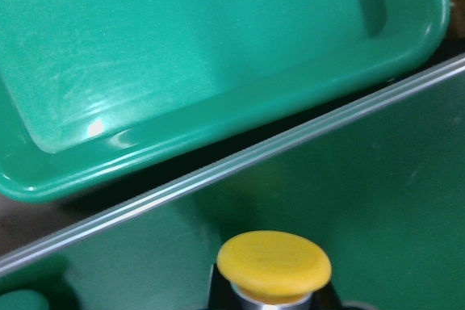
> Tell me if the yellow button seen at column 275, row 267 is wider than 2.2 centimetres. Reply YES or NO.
YES
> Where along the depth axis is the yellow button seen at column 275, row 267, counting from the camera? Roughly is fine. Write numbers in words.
thirteen centimetres
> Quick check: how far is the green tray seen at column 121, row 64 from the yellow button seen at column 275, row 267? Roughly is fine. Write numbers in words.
fourteen centimetres
